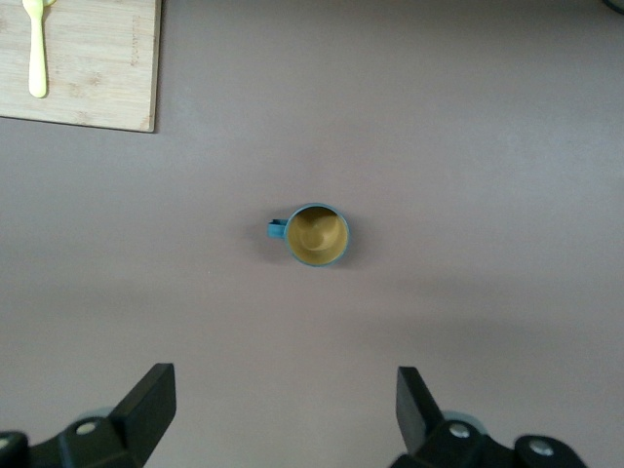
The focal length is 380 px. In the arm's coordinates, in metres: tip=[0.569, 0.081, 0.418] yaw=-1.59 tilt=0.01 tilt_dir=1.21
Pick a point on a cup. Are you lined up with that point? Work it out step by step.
Cup: pixel (315, 233)
Going straight down, the gripper lands at: (308, 244)
Error right in the image: about 0.011 m
Error up in the image: about 0.016 m
Image right, in the arm's axes = (cos(yaw), sin(yaw)) = (cos(-1.59), sin(-1.59)) = (-0.019, -1.000)
Image up, in the arm's axes = (-sin(yaw), cos(yaw)) = (1.000, -0.019)
Move = error right * image right + error up * image up = 0.011 * (-0.019, -1.000) + 0.016 * (1.000, -0.019) = (0.016, -0.011) m
Target = tip + move = (0.569, 0.081) + (0.016, -0.011) = (0.585, 0.070) m
Distance to move = sqrt(0.016^2 + (-0.011)^2) = 0.019 m
Lined up (within 0.02 m)? 0.019 < 0.02, so yes
